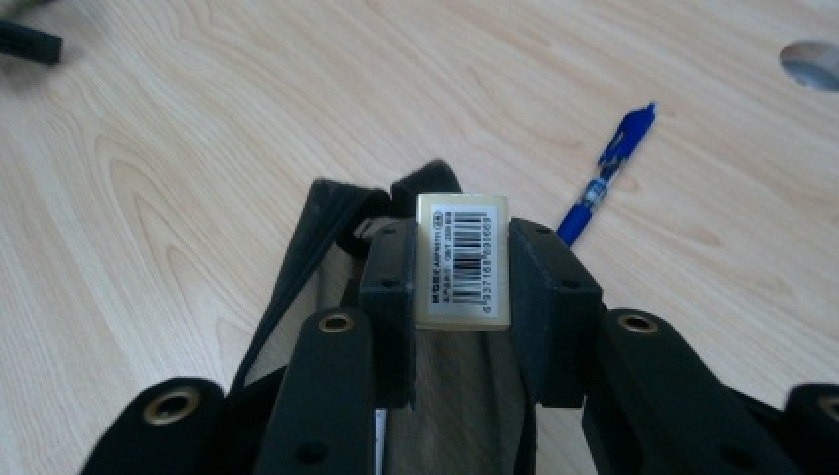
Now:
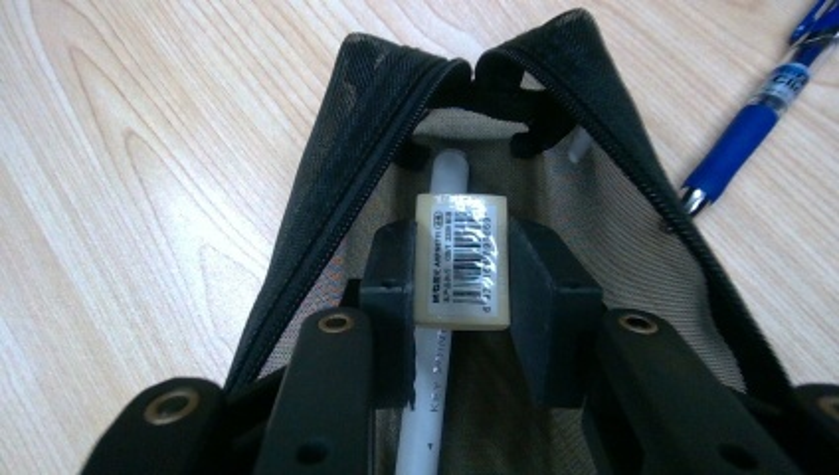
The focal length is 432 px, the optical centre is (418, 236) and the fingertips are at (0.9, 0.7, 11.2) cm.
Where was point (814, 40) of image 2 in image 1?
[609, 164]
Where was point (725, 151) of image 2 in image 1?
[560, 232]
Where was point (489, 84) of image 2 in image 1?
[402, 200]
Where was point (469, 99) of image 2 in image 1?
[393, 210]
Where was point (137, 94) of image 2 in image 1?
[179, 223]
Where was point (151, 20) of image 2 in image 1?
[190, 175]
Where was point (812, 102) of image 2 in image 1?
[617, 201]
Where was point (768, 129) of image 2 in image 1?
[588, 218]
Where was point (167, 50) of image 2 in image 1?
[200, 194]
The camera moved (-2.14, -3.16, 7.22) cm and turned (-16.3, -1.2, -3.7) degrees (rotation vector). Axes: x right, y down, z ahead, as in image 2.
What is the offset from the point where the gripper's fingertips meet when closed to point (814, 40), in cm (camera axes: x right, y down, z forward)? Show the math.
In image 1: (609, 164)
Lens distortion: small
Without the rotation = (609, 164) rotated by (16.3, 1.2, 3.7) degrees = (647, 41)
Shift in x = 647 − 814 = -167 px
Pixels from centre = 647 − 418 = 229 px
Depth = (focal length × move right − pixels from centre × move ahead) / shift = (432 × (-2.14) − 229 × 7.22) / (-167) = (-924.48 − 1653.38) / (-167) = -2577.86 / (-167) = 15.4 cm
Right of the camera = (x − centre x) × depth / focal length = (814 − 418) × 15.4 / 432 = 14.1 cm
Down from the camera = (y − centre y) × depth / focal length = (40 − 236) × 15.4 / 432 = -7.0 cm
From the fingertips = (right, down, depth) − fingertips = (14.1, -7.0, 15.4) − (0.9, 0.7, 11.2) = (13.2, -7.7, 4.2) cm
Would the fingertips close on that exact spot? no
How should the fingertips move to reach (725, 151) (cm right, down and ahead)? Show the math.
In image 1: (560, 232)
Lens distortion: small
Without the rotation = (560, 232) rotated by (16.3, 1.2, 3.7) degrees = (580, 115)
Shift in x = 580 − 725 = -145 px
Pixels from centre = 580 − 418 = 162 px
Depth = (focal length × move right − pixels from centre × move ahead) / shift = (432 × (-2.14) − 162 × 7.22) / (-145) = (-924.48 − 1169.64) / (-145) = -2094.12 / (-145) = 14.4 cm
Right of the camera = (x − centre x) × depth / focal length = (725 − 418) × 14.4 / 432 = 10.2 cm
Down from the camera = (y − centre y) × depth / focal length = (151 − 236) × 14.4 / 432 = -2.8 cm
From the fingertips = (right, down, depth) − fingertips = (10.2, -2.8, 14.4) − (0.9, 0.7, 11.2) = (9.3, -3.5, 3.2) cm
Would the fingertips close on that exact spot? no
